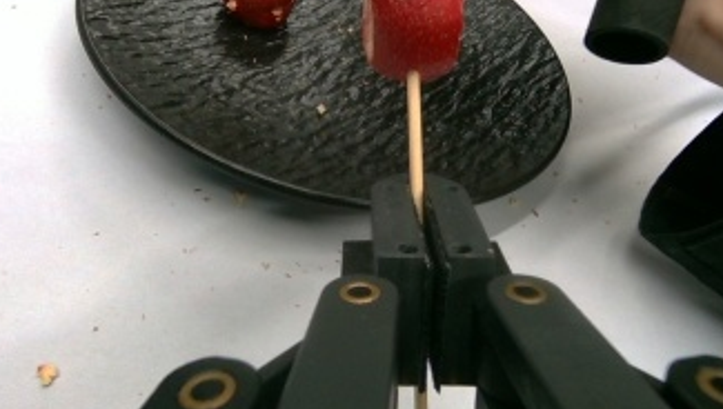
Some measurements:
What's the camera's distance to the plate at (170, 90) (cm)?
15.9
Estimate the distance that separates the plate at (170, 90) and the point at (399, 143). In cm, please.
8.3
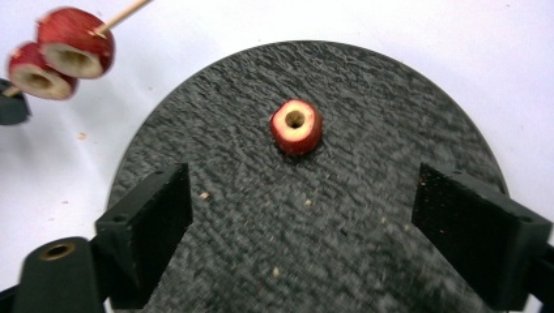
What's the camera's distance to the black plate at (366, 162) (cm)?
16.2
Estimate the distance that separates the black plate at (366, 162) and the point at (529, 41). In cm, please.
14.6
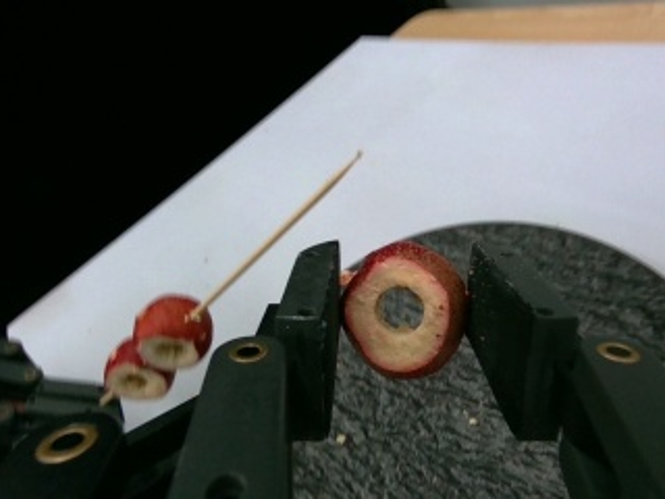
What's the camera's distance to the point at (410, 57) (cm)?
47.1
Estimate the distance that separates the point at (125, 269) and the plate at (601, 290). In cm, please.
41.0
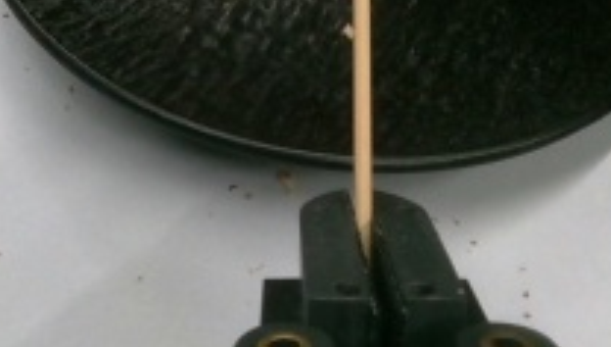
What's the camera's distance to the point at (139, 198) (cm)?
15.6
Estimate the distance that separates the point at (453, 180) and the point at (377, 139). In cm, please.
3.2
